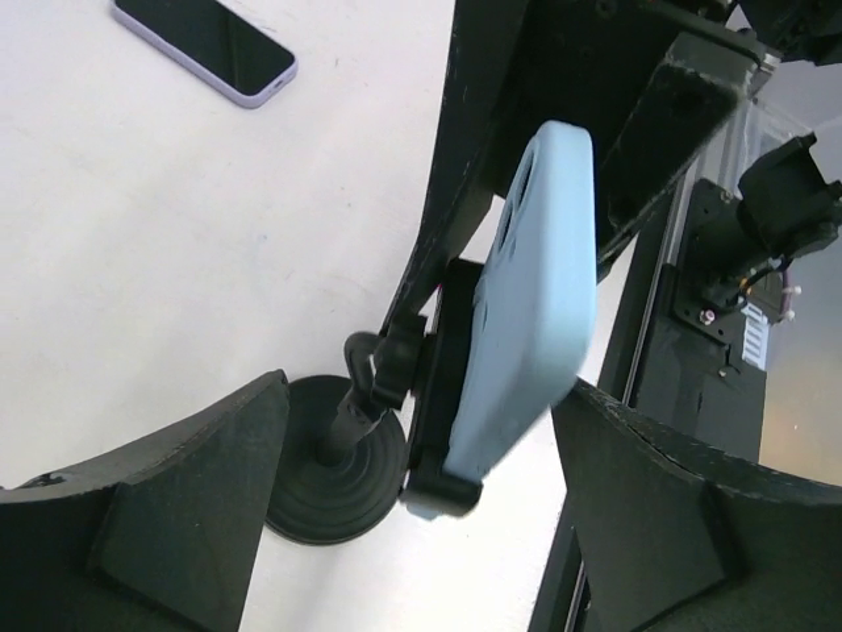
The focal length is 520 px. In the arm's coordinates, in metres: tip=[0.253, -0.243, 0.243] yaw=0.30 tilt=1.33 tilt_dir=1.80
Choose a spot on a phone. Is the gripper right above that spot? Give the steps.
Phone: pixel (533, 303)
Where the gripper would land: (388, 414)
Offset right in the picture ≈ 0.009 m
Offset up in the picture ≈ 0.001 m
Picture right, in the arm's axes = (cos(yaw), sin(yaw)) = (cos(0.30), sin(0.30)) = (0.955, 0.296)
Picture up, in the arm's axes = (-sin(yaw), cos(yaw)) = (-0.296, 0.955)
Move = offset right × picture right + offset up × picture up = 0.009 × (0.955, 0.296) + 0.001 × (-0.296, 0.955) = (0.008, 0.004) m
New position = tip + move = (0.253, -0.243) + (0.008, 0.004) = (0.261, -0.239) m
Length of the move = √(0.008² + 0.004²) = 0.009 m
Lined up (within 0.02 m)? 0.009 < 0.02, so yes
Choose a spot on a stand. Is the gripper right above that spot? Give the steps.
Stand: pixel (336, 474)
Where the gripper would land: (388, 414)
Offset right in the picture ≈ 0.011 m (measured parallel to the ground, though from here the point appears left of the landing spot)
Offset up in the picture ≈ 0.007 m (measured parallel to the ground, though from here the point appears below the landing spot)
Picture right, in the arm's axes = (cos(yaw), sin(yaw)) = (cos(0.30), sin(0.30)) = (0.955, 0.296)
Picture up, in the arm's axes = (-sin(yaw), cos(yaw)) = (-0.296, 0.955)
Move = offset right × picture right + offset up × picture up = 0.011 × (0.955, 0.296) + 0.007 × (-0.296, 0.955) = (0.008, 0.010) m
New position = tip + move = (0.253, -0.243) + (0.008, 0.010) = (0.261, -0.233) m
Length of the move = √(0.008² + 0.010²) = 0.013 m
Lined up (within 0.02 m)? 0.013 < 0.02, so yes
